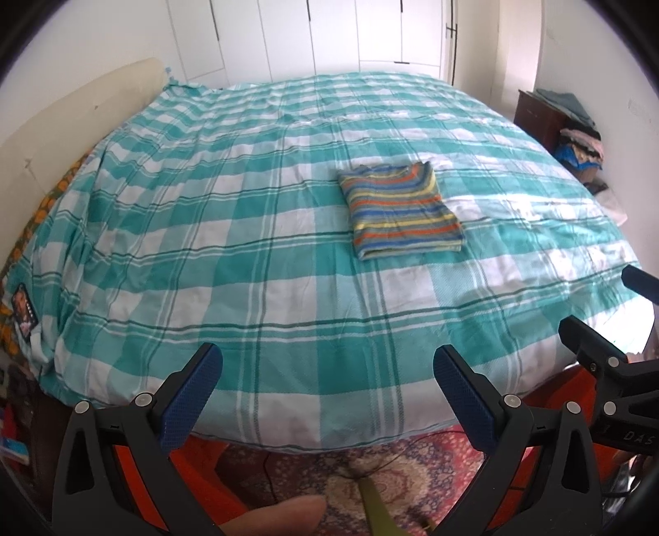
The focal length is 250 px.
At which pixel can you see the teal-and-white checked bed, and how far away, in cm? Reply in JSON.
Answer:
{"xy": [255, 256], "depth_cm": 42.4}

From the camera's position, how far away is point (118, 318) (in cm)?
36.0

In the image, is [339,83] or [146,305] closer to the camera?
[146,305]

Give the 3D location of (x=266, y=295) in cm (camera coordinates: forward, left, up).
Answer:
(37.1, 9.0, -3.3)

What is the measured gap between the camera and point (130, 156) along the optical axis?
60.3 centimetres

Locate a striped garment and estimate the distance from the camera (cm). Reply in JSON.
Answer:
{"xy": [401, 208], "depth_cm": 44.4}

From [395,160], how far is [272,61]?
6.495 ft

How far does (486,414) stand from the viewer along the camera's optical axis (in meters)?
0.060

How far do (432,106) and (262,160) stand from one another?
2.400 feet

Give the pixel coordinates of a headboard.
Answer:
(61, 120)

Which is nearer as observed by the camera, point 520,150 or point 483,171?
point 483,171

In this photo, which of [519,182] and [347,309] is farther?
[519,182]

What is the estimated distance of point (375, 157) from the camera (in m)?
0.578

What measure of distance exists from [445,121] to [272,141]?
59.9cm

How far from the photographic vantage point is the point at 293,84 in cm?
116.4

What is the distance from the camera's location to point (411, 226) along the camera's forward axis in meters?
0.419

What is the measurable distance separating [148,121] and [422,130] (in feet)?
3.492

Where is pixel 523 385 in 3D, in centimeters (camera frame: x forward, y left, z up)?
(25.0, -27.5, -15.8)

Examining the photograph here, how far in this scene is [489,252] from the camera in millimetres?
376

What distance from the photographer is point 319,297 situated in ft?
1.183
